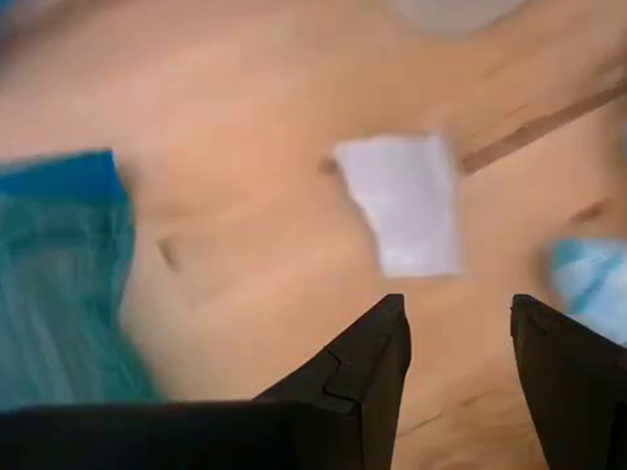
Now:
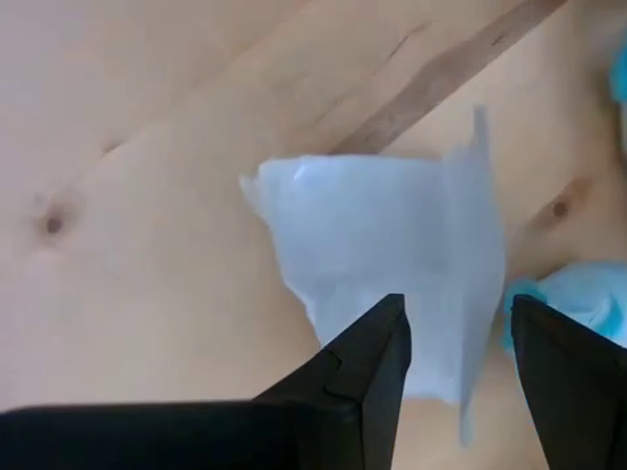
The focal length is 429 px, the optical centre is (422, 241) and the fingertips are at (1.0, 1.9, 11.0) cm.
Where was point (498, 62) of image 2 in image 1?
[564, 127]
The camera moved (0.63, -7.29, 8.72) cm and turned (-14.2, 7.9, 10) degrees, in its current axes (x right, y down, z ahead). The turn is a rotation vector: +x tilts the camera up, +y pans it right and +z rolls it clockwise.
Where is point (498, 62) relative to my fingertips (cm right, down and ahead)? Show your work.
In image 1: (564, 127)
Lens distortion: small
Corrected for the turn = (564, 127) rotated by (14.2, -7.9, -10) degrees = (480, -11)
Parallax in y = -11 − 62 = -73 px
Pixels from centre = -11 − 241 = -252 px
Depth = (focal length × move down − pixels from centre × move ahead) ÷ parallax = (429 × (-7.29) − (-252) × 8.72) ÷ (-73) = (-3127.41 − (-2197.44)) ÷ (-73) = -929.97 ÷ (-73) = 12.7 cm
Right of the camera = (x − centre x) × depth ÷ focal length = (498 − 422) × 12.7 ÷ 429 = 2.2 cm
Down from the camera = (y − centre y) × depth ÷ focal length = (62 − 241) × 12.7 ÷ 429 = -5.3 cm
From the fingertips = (right, down, depth) − fingertips = (2.2, -5.3, 12.7) − (1.0, 1.9, 11.0) = (1.2, -7.2, 1.7) cm
Is that point where the fingertips would close? no
